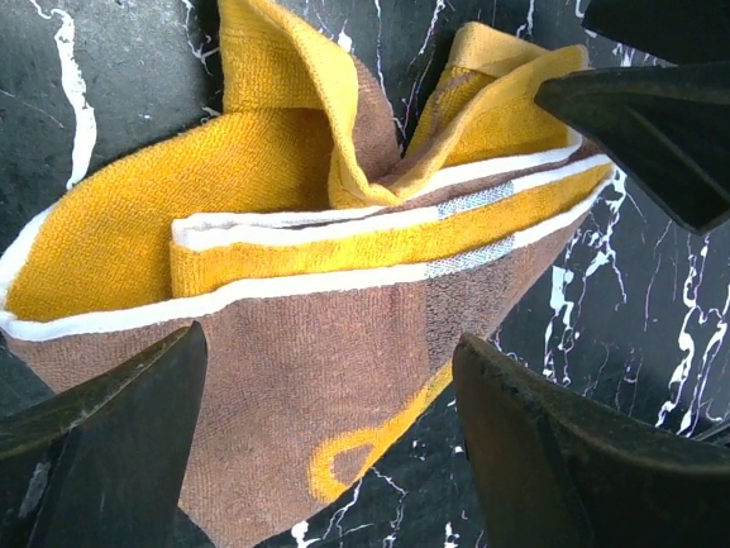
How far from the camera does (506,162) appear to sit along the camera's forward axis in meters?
0.225

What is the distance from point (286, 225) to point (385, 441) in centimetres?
10.9

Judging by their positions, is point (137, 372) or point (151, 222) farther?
point (151, 222)

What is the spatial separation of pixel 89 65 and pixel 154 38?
21 mm

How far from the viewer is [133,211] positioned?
0.160 meters

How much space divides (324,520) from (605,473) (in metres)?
0.230

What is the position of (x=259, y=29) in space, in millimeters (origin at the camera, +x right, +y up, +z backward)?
(-29, 67, -148)

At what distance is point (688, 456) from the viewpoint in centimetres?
6.6

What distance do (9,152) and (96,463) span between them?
112 millimetres

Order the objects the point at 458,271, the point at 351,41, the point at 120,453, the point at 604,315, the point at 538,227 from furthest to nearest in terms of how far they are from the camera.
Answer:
the point at 604,315 > the point at 538,227 > the point at 458,271 > the point at 351,41 > the point at 120,453

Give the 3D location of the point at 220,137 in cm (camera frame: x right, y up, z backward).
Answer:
(-4.3, 4.1, -16.1)

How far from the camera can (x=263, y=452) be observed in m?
0.208

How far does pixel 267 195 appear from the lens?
0.179 meters

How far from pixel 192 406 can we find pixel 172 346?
19mm

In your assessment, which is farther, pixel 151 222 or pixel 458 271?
pixel 458 271

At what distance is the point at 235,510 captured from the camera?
209mm

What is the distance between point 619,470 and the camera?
0.062m

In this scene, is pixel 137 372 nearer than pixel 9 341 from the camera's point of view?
Yes

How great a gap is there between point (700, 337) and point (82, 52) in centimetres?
43.5

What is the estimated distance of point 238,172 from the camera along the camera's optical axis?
16.9 cm

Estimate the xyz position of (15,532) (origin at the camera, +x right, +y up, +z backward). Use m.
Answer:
(-0.041, -0.030, -0.061)

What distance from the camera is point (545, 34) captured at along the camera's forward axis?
0.793ft

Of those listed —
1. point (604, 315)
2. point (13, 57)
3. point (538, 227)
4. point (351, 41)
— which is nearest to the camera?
point (13, 57)
